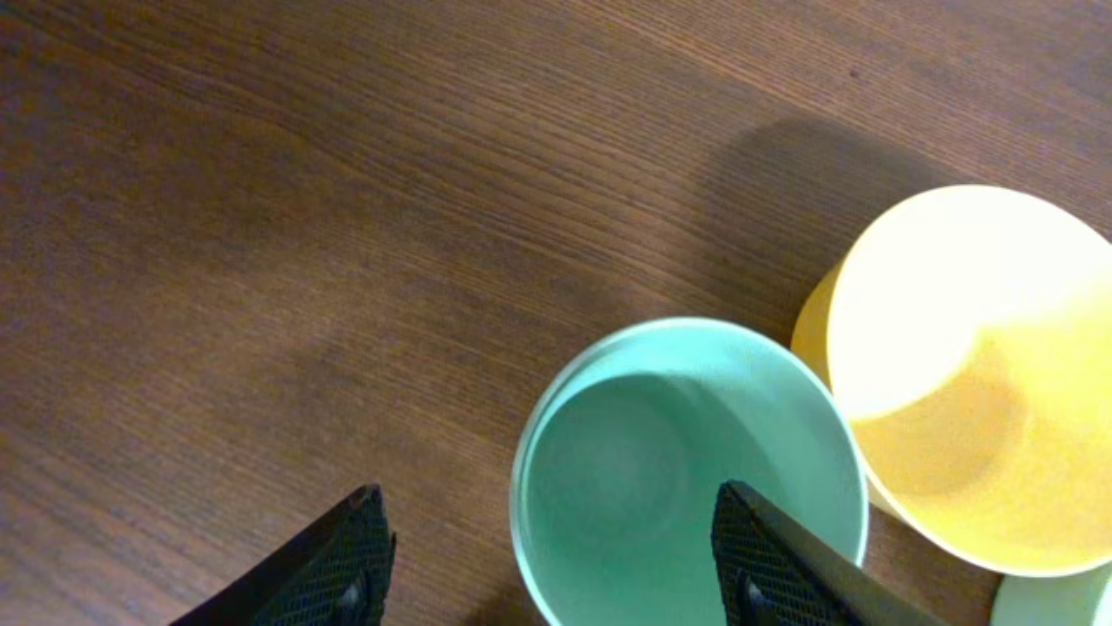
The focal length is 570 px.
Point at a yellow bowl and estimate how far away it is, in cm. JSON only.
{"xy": [951, 338], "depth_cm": 22.3}
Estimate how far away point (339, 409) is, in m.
0.200
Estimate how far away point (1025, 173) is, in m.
0.251
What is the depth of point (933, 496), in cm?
20.0
